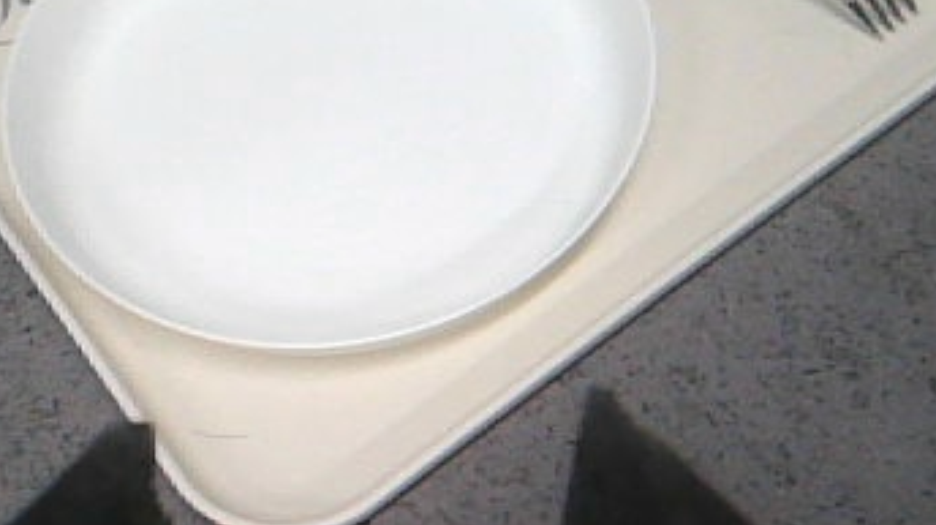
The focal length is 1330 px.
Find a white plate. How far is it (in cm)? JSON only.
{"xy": [333, 88], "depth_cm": 38.9}
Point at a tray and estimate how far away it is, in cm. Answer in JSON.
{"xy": [289, 447], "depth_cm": 33.1}
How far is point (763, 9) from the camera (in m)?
0.39
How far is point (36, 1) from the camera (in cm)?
39.7
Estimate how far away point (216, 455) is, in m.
0.33
